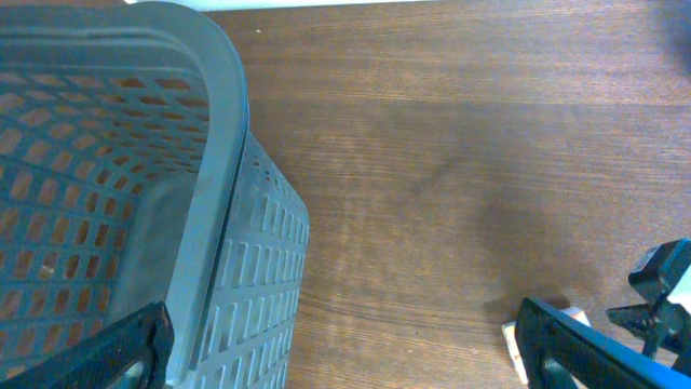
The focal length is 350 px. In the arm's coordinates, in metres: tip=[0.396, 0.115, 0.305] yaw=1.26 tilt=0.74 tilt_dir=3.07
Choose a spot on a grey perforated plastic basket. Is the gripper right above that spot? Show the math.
Grey perforated plastic basket: pixel (133, 155)
Where the gripper would land: (404, 295)
Gap right in the image ~ -0.286 m
Gap up in the image ~ 0.148 m
Image right, in the arm's axes = (cos(yaw), sin(yaw)) = (cos(1.26), sin(1.26)) = (0.306, 0.952)
Image up, in the arm's axes = (-sin(yaw), cos(yaw)) = (-0.952, 0.306)
Move = gap right * image right + gap up * image up = -0.286 * (0.306, 0.952) + 0.148 * (-0.952, 0.306) = (-0.228, -0.227) m
Target = tip + move = (0.396, 0.115) + (-0.228, -0.227) = (0.168, -0.112) m
Length of the move = sqrt((-0.228)**2 + (-0.227)**2) = 0.322 m
Lined up (within 0.02 m)? 0.322 >= 0.02, so no
